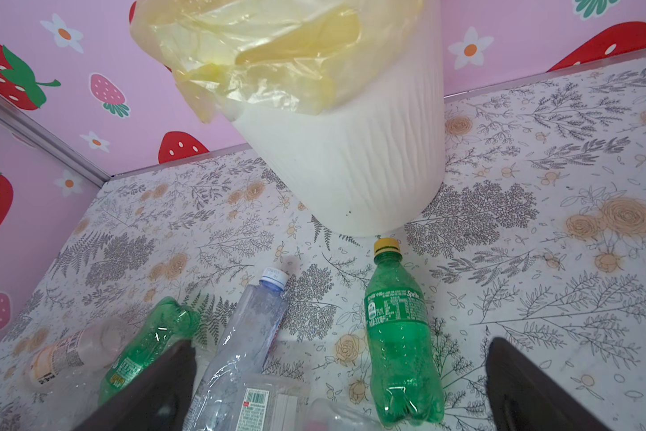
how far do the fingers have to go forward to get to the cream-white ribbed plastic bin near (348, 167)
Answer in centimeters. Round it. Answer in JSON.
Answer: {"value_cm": 20}
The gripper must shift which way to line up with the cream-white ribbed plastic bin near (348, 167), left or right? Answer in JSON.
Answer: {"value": "right"}
